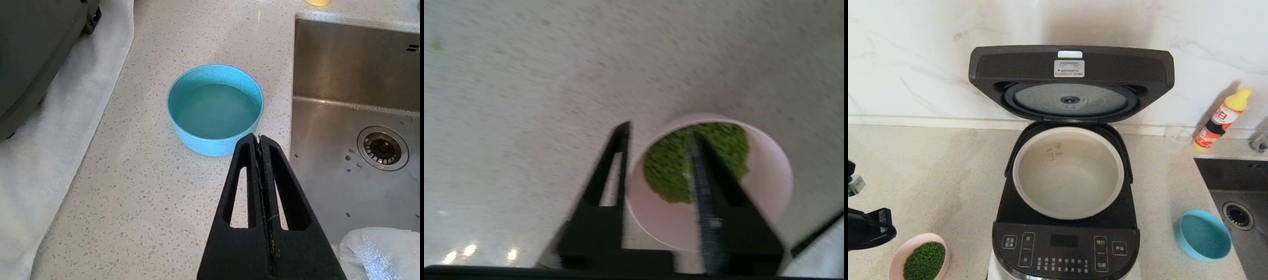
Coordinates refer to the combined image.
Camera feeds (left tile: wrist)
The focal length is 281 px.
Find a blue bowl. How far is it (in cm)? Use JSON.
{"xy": [195, 143], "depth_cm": 32.3}
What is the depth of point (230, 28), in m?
0.465
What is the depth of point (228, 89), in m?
0.379
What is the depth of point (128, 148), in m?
0.349
